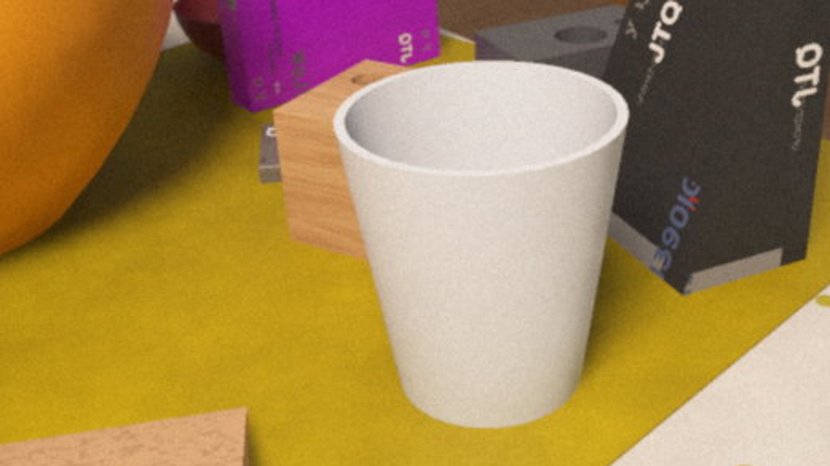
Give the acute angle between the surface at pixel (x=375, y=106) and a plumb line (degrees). Approximately 8°
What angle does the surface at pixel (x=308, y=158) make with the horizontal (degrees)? Approximately 90°
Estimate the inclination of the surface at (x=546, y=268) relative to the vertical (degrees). Approximately 8°
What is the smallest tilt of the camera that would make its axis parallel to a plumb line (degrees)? Approximately 62°
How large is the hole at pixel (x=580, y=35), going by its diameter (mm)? Approximately 24 mm
